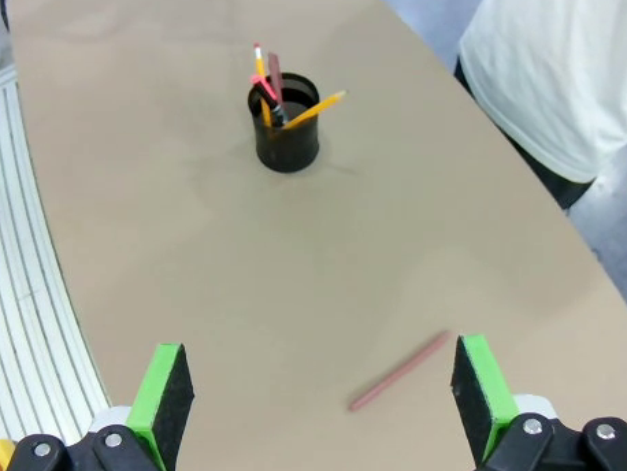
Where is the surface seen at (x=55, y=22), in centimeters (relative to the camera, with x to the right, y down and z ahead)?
(-45.9, -37.2, 74.2)

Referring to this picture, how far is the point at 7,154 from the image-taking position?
2.607 ft

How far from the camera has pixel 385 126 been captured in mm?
652

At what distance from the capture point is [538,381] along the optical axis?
0.52 m

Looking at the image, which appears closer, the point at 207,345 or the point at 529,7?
the point at 207,345

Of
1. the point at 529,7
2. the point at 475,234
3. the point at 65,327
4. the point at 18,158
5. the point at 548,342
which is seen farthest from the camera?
the point at 18,158

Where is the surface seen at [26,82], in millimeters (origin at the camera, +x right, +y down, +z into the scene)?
(-468, -243, 690)

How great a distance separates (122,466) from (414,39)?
29.21 inches

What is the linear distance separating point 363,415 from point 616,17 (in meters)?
0.58

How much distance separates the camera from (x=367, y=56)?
2.297 feet

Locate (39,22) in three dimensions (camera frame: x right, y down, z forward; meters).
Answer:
(-0.498, -0.379, 0.745)

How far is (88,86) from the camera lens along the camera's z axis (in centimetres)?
68.4

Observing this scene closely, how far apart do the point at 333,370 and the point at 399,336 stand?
0.08 m

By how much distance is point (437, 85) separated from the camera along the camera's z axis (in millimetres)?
679

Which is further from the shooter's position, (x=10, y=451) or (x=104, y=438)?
(x=10, y=451)

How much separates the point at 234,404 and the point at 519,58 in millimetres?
629

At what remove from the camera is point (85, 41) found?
2.365 ft

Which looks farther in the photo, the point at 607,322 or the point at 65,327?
the point at 65,327

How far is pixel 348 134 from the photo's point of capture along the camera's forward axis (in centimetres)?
64.6

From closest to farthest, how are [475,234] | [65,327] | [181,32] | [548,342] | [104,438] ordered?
[104,438], [548,342], [475,234], [65,327], [181,32]

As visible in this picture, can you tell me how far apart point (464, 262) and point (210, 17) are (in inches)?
21.31

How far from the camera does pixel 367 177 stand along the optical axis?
0.62 metres

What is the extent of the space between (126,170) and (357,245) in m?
0.32
